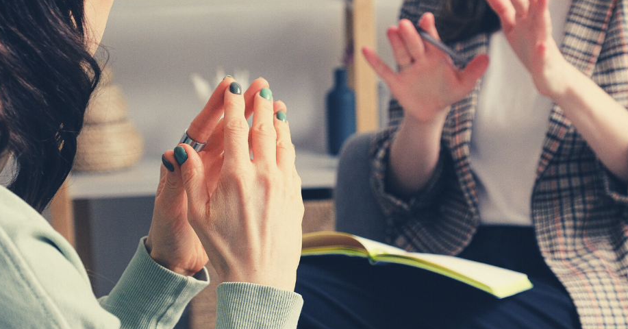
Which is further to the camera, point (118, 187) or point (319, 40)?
point (319, 40)

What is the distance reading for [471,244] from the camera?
958 mm

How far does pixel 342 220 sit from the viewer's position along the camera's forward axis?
1.13 meters

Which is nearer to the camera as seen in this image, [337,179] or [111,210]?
[337,179]

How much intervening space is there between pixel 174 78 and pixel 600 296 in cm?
149

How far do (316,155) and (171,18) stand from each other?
24.7 inches

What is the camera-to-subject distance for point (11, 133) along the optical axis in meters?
0.45

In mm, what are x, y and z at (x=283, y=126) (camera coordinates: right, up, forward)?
(-29, 36, 577)

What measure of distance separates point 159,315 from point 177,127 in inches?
54.9

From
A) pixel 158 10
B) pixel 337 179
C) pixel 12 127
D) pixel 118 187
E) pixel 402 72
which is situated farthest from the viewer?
pixel 158 10

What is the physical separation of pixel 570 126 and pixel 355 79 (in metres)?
0.80

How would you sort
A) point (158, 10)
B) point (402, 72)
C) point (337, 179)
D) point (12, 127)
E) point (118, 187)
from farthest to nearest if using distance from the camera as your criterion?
point (158, 10) → point (118, 187) → point (337, 179) → point (402, 72) → point (12, 127)

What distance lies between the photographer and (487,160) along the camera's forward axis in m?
1.00

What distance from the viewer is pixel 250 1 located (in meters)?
1.61

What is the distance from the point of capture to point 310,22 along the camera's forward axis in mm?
1901

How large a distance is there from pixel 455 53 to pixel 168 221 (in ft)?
1.70

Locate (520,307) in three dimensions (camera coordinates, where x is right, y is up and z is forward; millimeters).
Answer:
(272, -188, 772)

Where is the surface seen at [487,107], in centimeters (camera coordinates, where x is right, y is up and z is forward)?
(30, 10, 102)

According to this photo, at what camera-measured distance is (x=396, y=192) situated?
1.07 meters

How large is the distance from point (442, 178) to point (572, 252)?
0.26m

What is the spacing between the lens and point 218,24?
190 cm

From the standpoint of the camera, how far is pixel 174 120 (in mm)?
1947

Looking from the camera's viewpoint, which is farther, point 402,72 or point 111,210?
point 111,210
